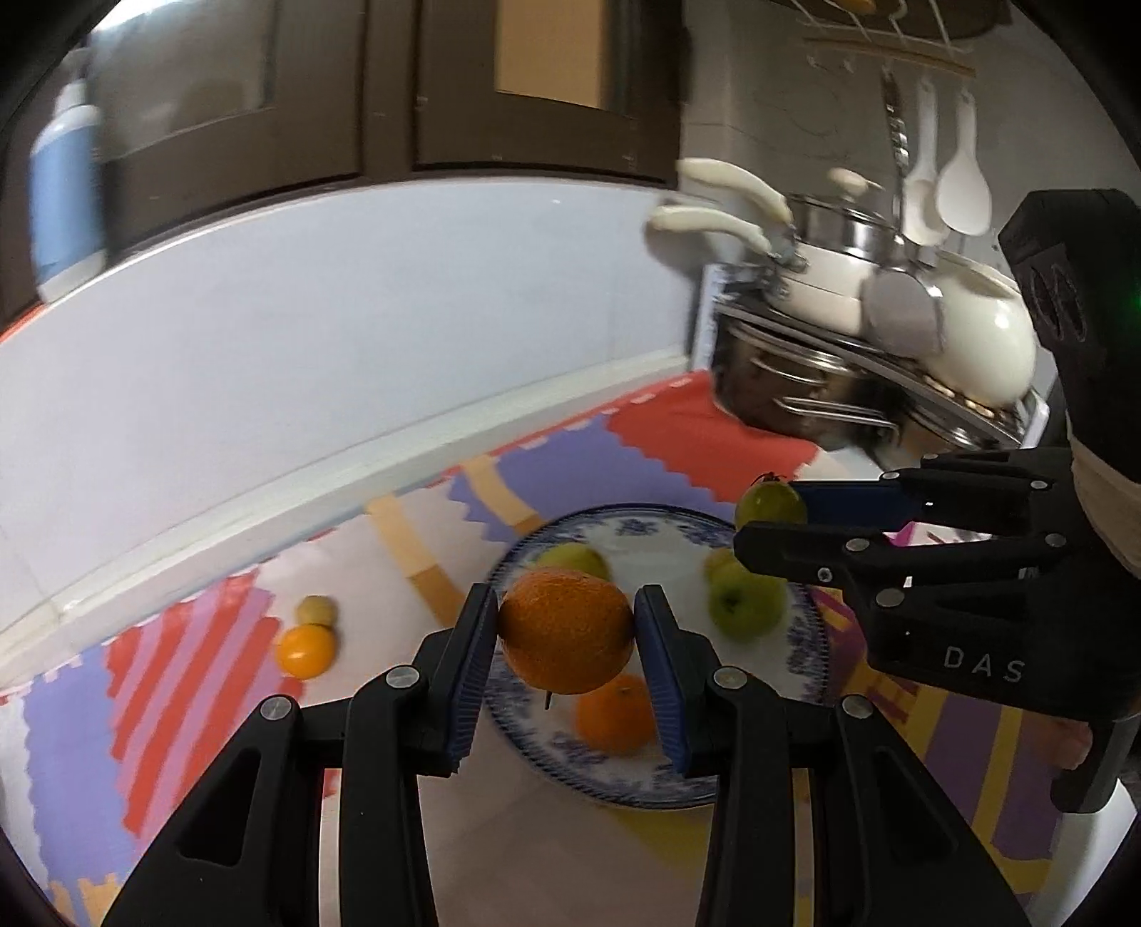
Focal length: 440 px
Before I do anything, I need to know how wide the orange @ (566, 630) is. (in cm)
Around 4 centimeters.
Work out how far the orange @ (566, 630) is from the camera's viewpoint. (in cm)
Around 11 centimeters.
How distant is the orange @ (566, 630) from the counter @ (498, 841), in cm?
Around 14 centimeters.
